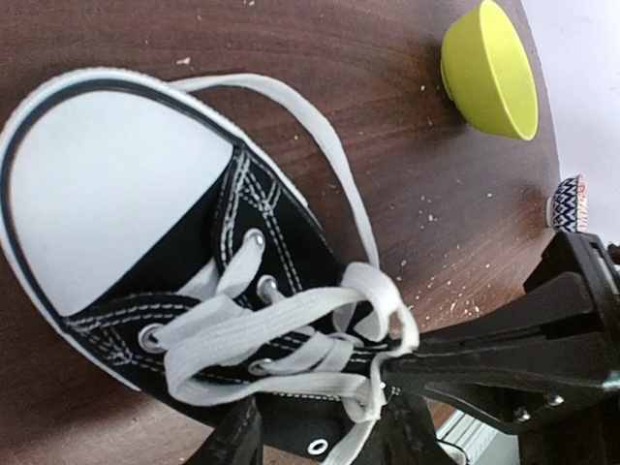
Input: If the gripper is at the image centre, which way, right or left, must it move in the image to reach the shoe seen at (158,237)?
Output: left
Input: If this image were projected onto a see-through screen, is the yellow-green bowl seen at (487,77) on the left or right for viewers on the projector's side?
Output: right
